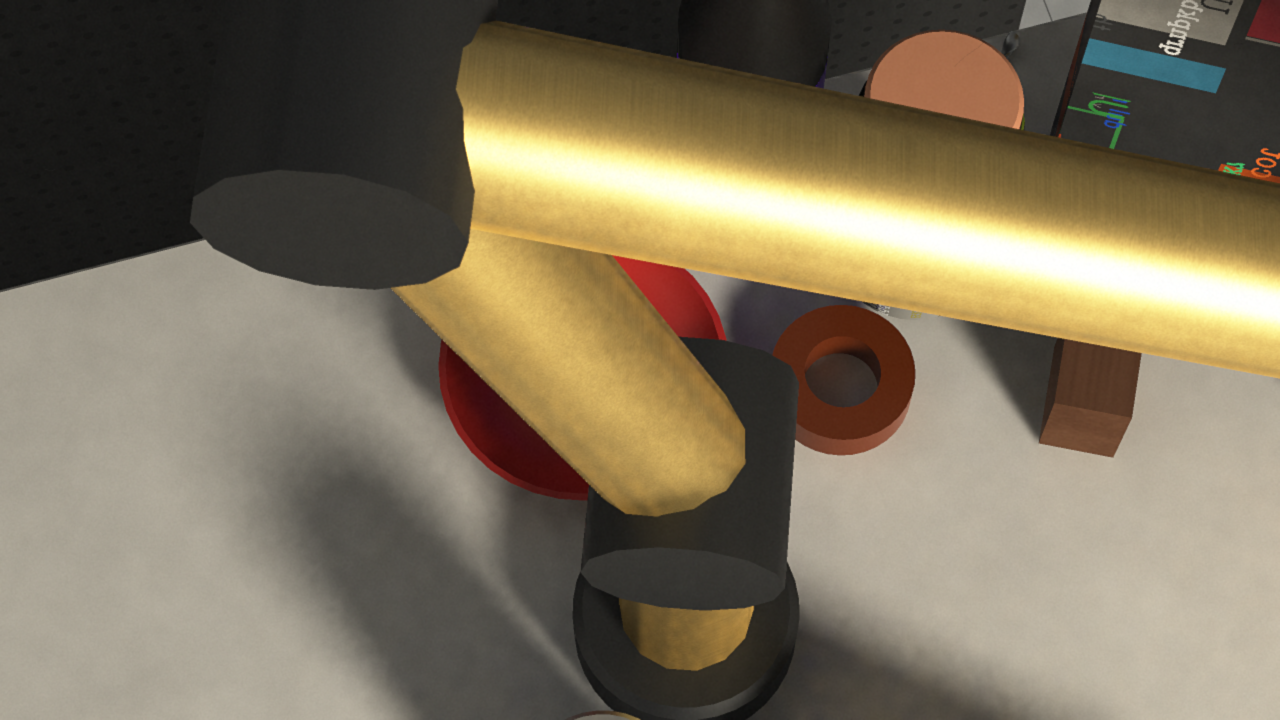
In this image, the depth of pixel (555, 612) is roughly 108.6 centimetres.
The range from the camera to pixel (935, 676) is 107.5 centimetres.
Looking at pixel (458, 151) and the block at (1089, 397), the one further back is the block at (1089, 397).
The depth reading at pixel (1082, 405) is 106.8 centimetres.
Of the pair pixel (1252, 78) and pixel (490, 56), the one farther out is pixel (1252, 78).
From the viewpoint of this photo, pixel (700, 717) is 103.7 centimetres away.
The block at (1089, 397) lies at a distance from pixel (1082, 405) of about 0.5 centimetres.
